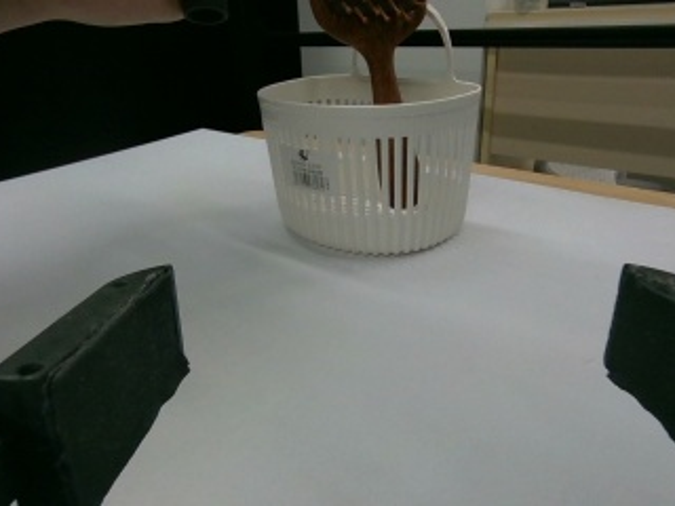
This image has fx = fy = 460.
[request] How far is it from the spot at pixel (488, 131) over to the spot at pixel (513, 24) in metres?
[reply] 0.33
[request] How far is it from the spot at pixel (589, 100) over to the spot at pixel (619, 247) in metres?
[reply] 1.17
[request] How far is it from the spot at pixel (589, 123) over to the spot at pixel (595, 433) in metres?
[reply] 1.35
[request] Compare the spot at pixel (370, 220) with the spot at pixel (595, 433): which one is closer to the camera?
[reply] spot at pixel (595, 433)
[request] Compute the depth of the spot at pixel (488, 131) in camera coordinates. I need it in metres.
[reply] 1.48
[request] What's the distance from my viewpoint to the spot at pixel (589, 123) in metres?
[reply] 1.29
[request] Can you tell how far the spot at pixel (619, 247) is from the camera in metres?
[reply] 0.30
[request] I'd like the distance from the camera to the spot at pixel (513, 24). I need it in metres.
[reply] 1.25
